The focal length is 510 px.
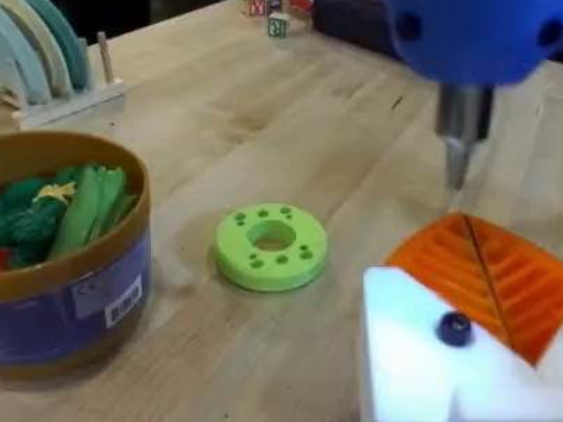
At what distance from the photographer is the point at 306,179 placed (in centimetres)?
50.3

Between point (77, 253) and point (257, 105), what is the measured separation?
1.306 feet

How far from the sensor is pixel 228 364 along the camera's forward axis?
33.2cm

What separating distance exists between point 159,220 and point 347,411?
0.746 ft

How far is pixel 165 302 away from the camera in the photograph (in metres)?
0.37

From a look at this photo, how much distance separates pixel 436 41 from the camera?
0.09 metres

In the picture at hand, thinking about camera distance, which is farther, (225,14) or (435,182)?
(225,14)

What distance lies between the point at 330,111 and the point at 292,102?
49mm

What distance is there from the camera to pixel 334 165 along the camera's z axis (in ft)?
1.73

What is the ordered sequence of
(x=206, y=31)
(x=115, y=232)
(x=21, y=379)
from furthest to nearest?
(x=206, y=31) > (x=21, y=379) > (x=115, y=232)

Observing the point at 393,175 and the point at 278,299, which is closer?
the point at 278,299

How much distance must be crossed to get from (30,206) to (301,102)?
384 millimetres

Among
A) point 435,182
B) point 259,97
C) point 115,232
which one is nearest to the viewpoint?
point 115,232

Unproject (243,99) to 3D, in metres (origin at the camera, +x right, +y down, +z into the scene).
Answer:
(-0.045, -0.137, 0.637)

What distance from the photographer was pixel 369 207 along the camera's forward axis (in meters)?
0.47

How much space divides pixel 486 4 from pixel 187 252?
1.169 ft

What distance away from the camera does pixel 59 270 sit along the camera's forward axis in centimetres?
26.2

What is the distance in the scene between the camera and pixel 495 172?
1.756ft

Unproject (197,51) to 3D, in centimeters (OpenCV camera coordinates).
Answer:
(-11.9, -23.1, 75.2)

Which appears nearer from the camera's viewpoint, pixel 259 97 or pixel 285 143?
pixel 285 143

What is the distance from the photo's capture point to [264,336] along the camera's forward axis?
0.35m

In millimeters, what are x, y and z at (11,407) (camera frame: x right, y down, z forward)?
(-149, 110, 306)

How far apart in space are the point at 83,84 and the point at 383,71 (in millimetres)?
405
